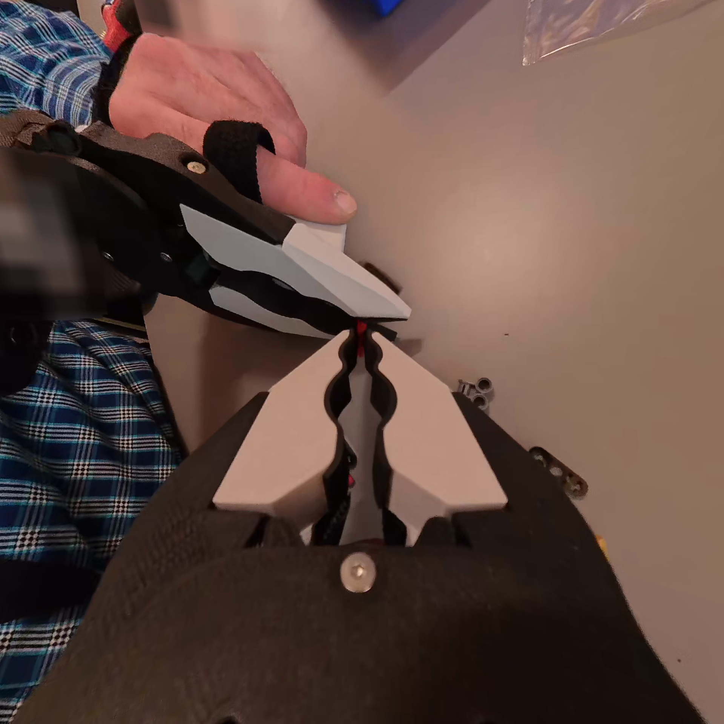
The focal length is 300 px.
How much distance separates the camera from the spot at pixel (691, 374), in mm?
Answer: 113
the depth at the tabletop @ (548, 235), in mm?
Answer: 143
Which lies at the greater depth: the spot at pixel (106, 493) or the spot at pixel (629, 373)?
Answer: spot at pixel (106, 493)
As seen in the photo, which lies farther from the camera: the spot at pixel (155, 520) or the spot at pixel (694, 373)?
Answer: spot at pixel (694, 373)
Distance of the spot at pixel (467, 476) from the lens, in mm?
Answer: 69
